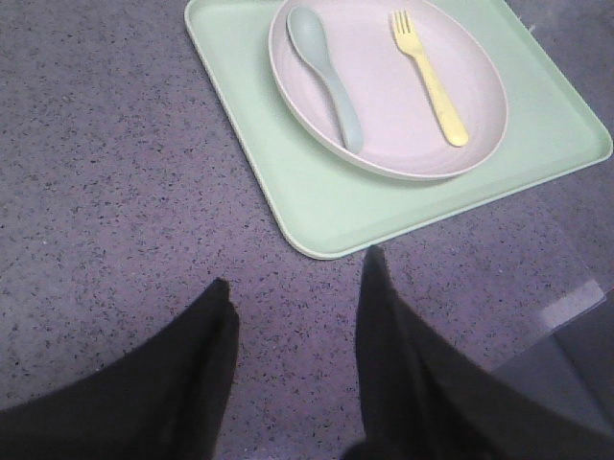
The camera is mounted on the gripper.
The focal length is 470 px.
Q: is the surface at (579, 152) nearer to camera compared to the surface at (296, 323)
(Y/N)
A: N
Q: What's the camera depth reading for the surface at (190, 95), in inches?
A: Close to 14.9 inches.
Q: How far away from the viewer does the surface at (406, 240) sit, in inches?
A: Estimated at 14.6 inches.
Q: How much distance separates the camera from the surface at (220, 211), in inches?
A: Close to 13.3 inches.
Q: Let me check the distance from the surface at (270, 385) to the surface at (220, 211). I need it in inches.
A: Close to 4.9 inches.
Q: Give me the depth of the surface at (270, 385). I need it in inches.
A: Roughly 11.5 inches.
